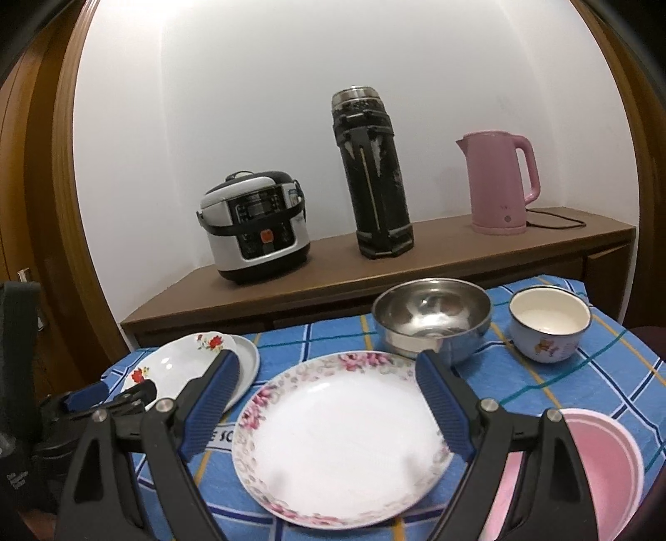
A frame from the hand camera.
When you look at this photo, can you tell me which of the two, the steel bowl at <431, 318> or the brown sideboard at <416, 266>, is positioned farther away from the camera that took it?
the brown sideboard
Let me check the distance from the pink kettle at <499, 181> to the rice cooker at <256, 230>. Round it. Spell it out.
fifty-one centimetres
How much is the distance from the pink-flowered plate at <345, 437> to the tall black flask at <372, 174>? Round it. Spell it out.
thirty-eight centimetres
